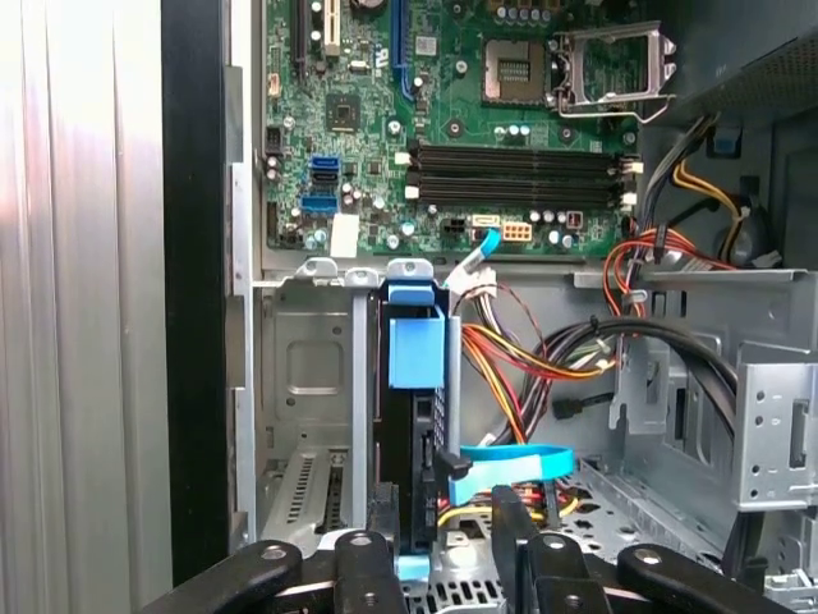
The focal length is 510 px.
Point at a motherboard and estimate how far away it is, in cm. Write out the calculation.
Position in the image: (418, 134)
Edge pixels: (265, 129), (635, 129)
Size in the image = 635 − 265 = 370 px
Actual size ≈ 24.4 cm
Distance from the camera = focal length × actual size / size in the image = 510 × 24.4 / 370 = 33.6 cm
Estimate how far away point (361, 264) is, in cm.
33.1
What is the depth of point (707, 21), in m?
0.282
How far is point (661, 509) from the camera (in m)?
0.298
